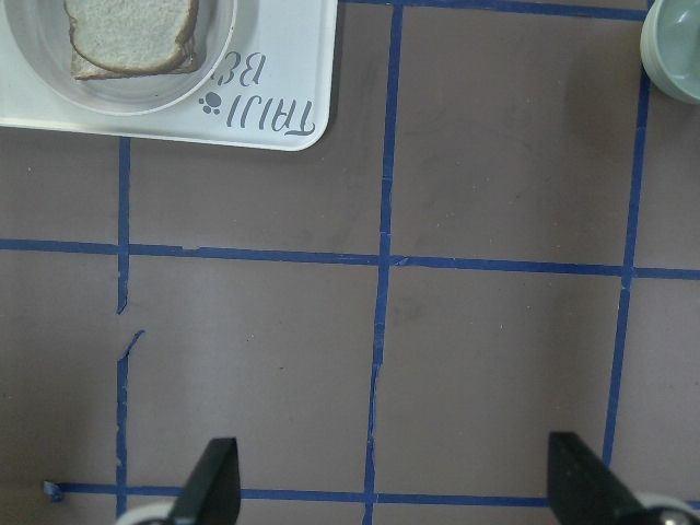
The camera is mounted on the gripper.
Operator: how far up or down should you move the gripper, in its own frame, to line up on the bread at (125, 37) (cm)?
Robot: Up: 21cm.
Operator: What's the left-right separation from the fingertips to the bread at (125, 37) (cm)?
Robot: Left: 20cm.
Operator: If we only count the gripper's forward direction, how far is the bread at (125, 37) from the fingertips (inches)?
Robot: 11in.
